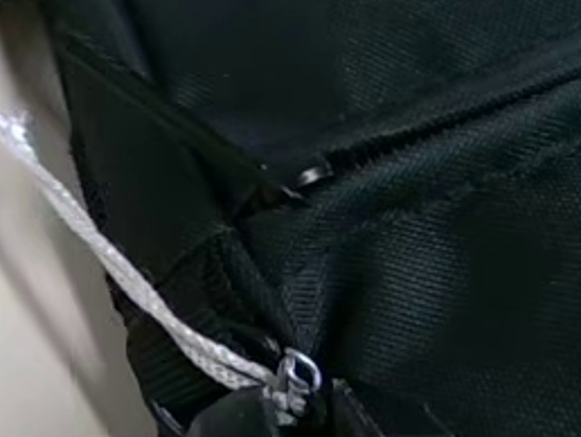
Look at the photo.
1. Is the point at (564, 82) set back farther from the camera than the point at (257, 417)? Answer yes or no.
Yes.
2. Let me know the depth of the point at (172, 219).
110 mm.
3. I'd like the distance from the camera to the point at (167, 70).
124 mm.
